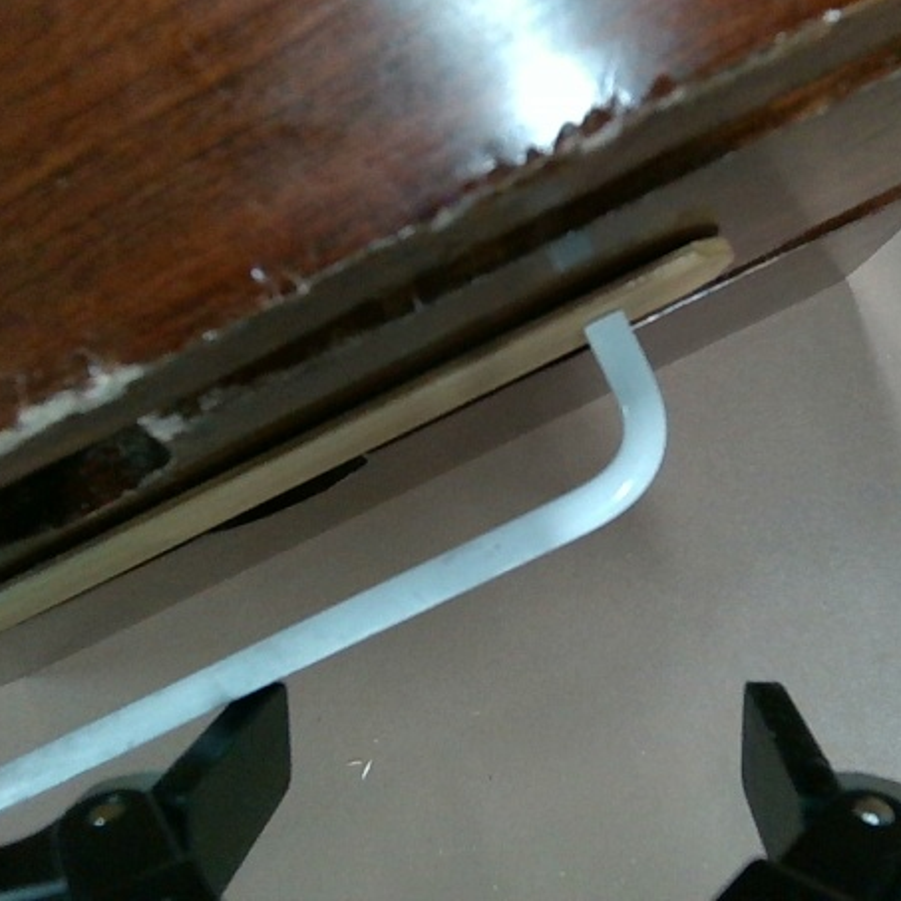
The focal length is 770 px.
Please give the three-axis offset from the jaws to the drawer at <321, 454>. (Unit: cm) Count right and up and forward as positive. (-3.0, 6.1, -3.1)
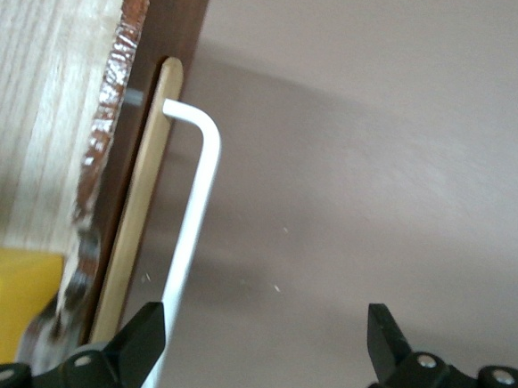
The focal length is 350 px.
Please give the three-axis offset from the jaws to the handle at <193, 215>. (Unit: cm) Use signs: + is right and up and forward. (-3.4, 5.1, 0.1)
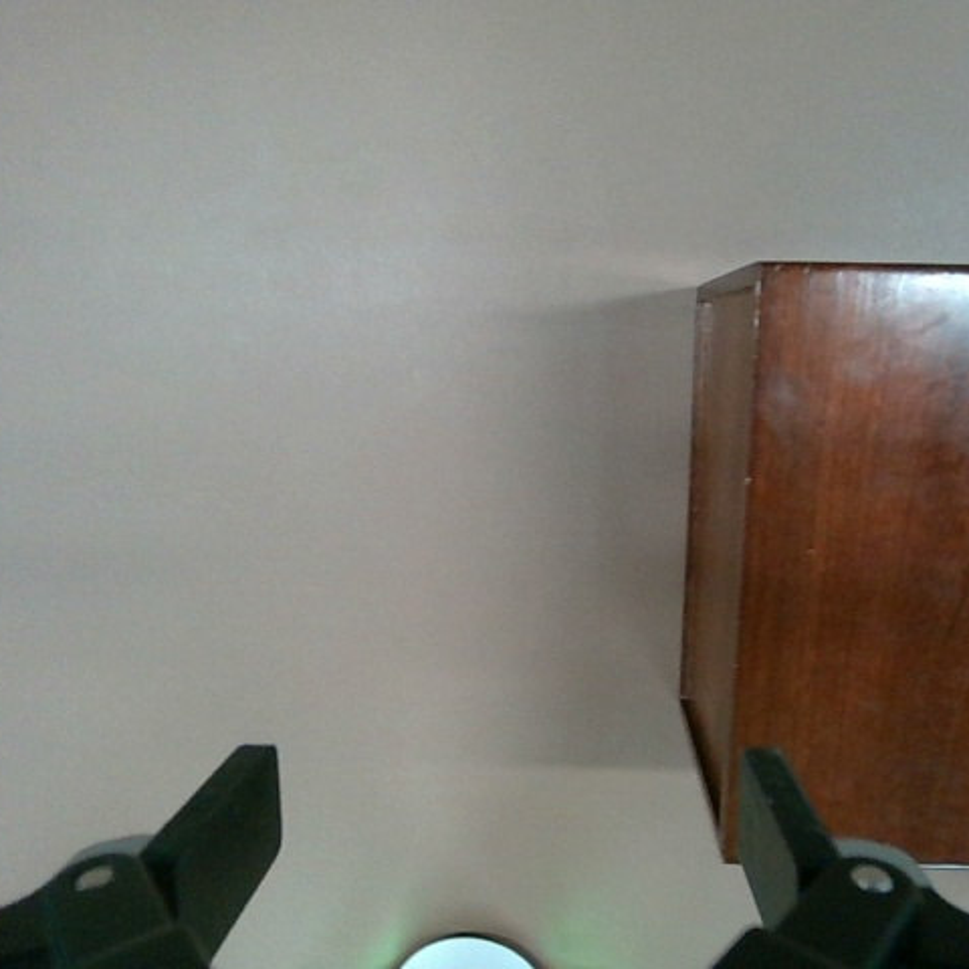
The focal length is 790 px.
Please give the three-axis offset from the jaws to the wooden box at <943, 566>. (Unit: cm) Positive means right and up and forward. (21.9, 0.0, 25.9)
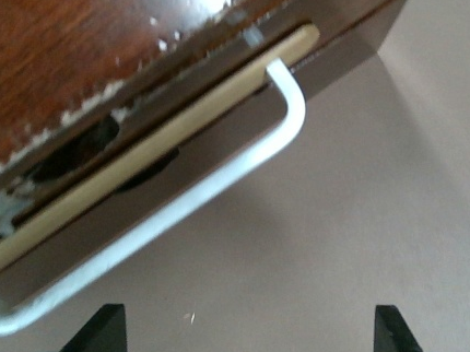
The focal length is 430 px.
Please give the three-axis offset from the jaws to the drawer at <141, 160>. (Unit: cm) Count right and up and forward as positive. (-4.6, 6.4, 1.7)
